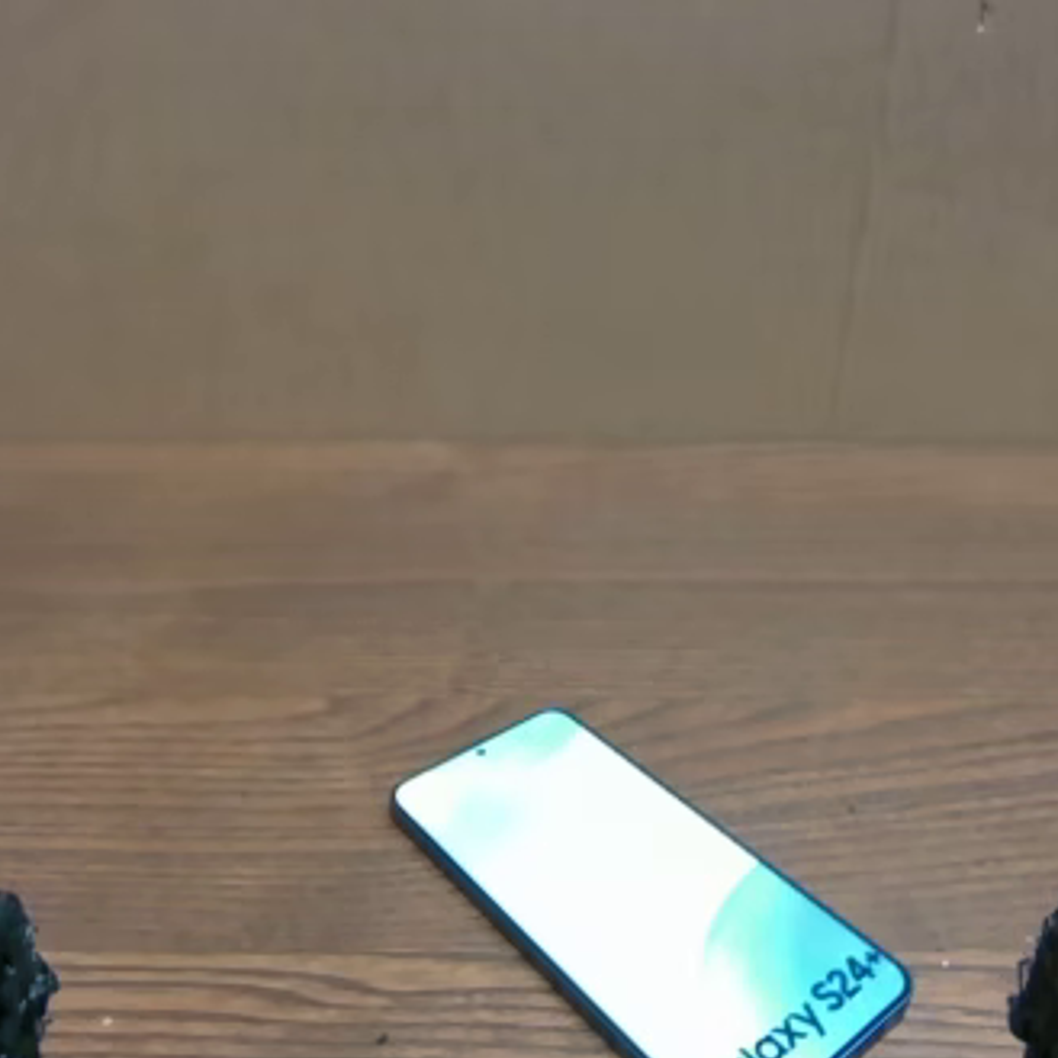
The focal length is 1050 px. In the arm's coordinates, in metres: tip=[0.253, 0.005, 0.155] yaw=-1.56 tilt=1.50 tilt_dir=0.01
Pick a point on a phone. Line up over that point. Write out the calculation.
Phone: at (712, 966)
Where the gripper would land: below the picture
Offset right in the picture ≈ 0.045 m
Offset up in the picture ≈ 0.129 m
Picture right, in the arm's axes = (cos(yaw), sin(yaw)) = (cos(-1.56), sin(-1.56)) = (0.011, -1.000)
Picture up, in the arm's axes = (-sin(yaw), cos(yaw)) = (1.000, 0.011)
Move = offset right × picture right + offset up × picture up = 0.045 × (0.011, -1.000) + 0.129 × (1.000, 0.011) = (0.129, -0.044) m
Target = tip + move = (0.253, 0.005) + (0.129, -0.044) = (0.382, -0.039) m
Distance to move = √(0.129² + (-0.044)²) = 0.136 m
Lined up before the move (within 0.02 m)? 0.136 ≥ 0.02, so no
